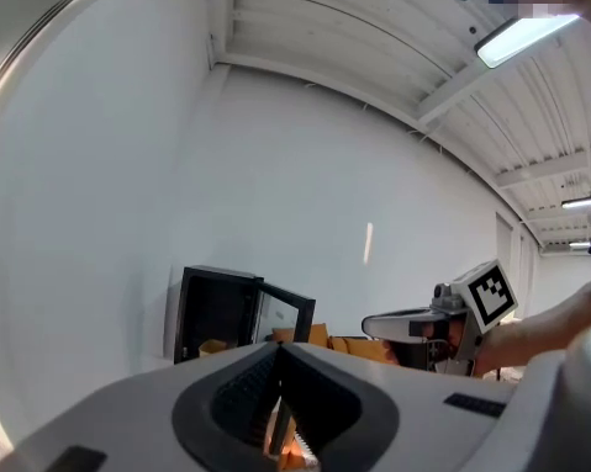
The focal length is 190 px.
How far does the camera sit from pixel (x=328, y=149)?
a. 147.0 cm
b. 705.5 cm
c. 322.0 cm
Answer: a
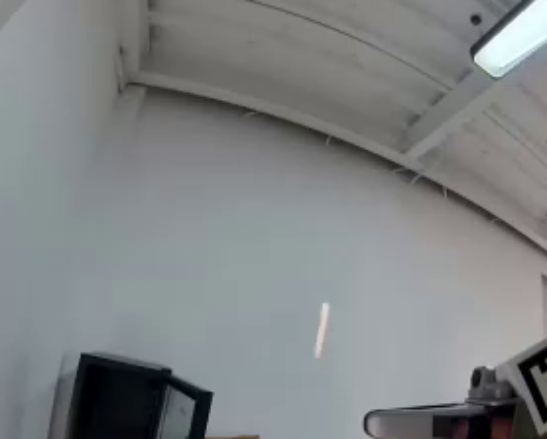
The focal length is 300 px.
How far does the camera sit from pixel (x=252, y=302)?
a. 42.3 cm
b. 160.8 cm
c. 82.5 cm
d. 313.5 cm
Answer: b
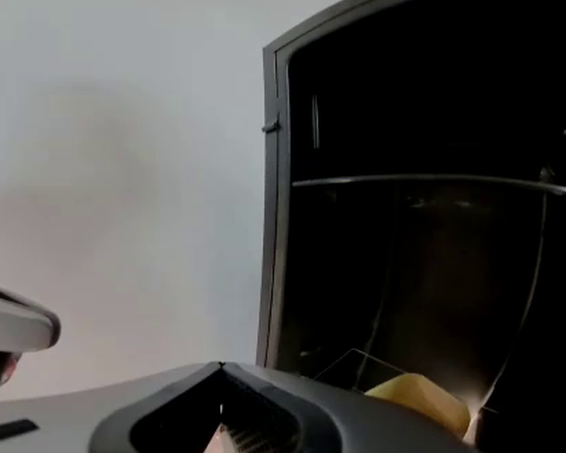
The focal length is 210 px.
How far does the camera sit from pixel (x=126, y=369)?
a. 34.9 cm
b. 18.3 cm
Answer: a
